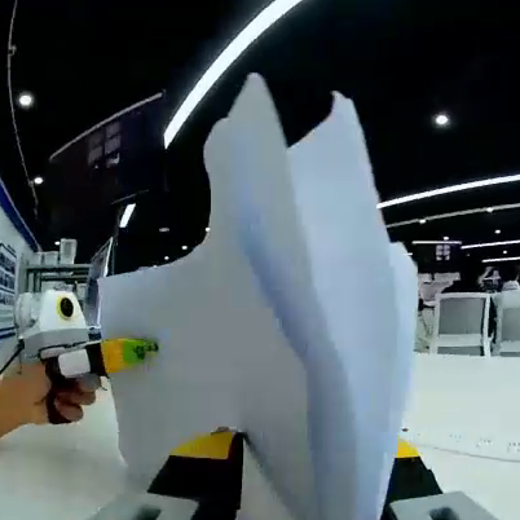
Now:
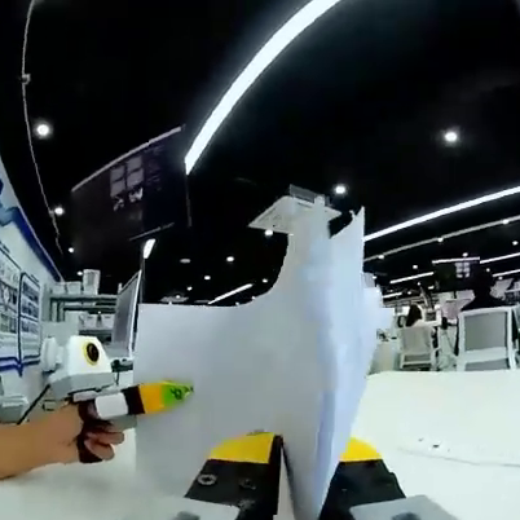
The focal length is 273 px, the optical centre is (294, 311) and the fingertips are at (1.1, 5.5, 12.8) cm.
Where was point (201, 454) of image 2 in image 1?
[174, 426]
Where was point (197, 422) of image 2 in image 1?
[168, 385]
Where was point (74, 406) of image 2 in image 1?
[42, 364]
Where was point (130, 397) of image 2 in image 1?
[92, 354]
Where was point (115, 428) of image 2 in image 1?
[85, 388]
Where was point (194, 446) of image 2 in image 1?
[168, 413]
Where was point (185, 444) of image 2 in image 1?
[158, 410]
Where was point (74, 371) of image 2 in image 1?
[46, 327]
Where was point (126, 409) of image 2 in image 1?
[88, 367]
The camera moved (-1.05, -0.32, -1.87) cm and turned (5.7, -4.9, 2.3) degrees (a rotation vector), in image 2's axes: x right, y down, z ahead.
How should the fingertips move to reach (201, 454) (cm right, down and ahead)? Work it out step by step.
Match in image 1: (174, 426)
Lens distortion: too large to triangulate
Estimated depth ≈ 22.2 cm
Right of the camera ≈ -8.8 cm
Down from the camera ≈ 13.6 cm
Offset = (right, down, depth) − fingertips = (-8.8, 13.6, 22.2) − (1.1, 5.5, 12.8) = (-9.9, 8.1, 9.4) cm
Between the fingers? no
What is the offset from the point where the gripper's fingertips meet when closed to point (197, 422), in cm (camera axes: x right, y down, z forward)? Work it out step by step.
Match in image 1: (168, 385)
Lens distortion: too large to triangulate
Estimated depth ≈ 22.9 cm
Right of the camera ≈ -9.1 cm
Down from the camera ≈ 10.4 cm
Offset = (right, down, depth) − fingertips = (-9.1, 10.4, 22.9) − (1.1, 5.5, 12.8) = (-10.2, 4.9, 10.1) cm
Between the fingers? no
